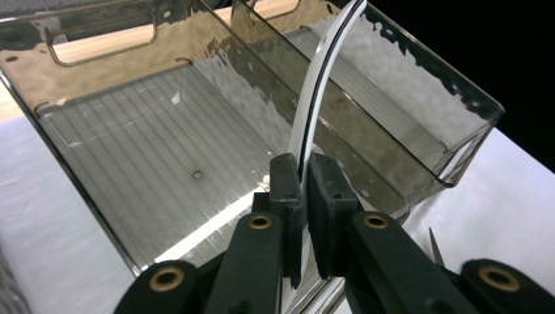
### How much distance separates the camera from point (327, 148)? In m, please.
Measured from the camera, point (327, 148) is 0.220m away.

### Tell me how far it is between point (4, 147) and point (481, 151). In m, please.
The distance of point (4, 147) from point (481, 151) is about 0.497m.

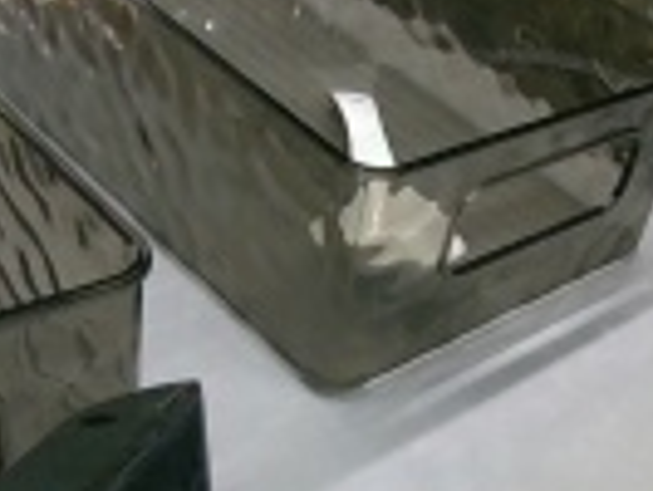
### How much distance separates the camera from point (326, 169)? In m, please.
Measured from the camera, point (326, 169) is 0.267m away.

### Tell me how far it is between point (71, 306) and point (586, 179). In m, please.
The distance of point (71, 306) from point (586, 179) is about 0.231m.

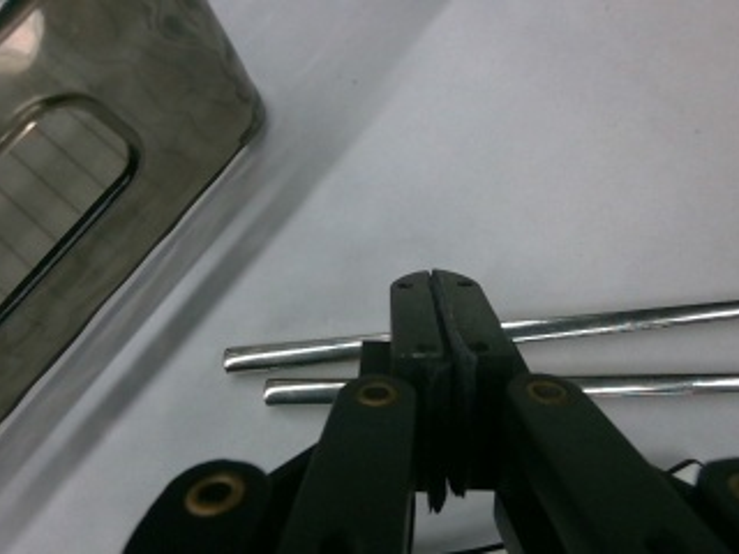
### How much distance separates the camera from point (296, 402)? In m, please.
Measured from the camera, point (296, 402) is 0.135m away.

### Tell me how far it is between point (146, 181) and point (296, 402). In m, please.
The distance of point (146, 181) from point (296, 402) is about 0.067m.

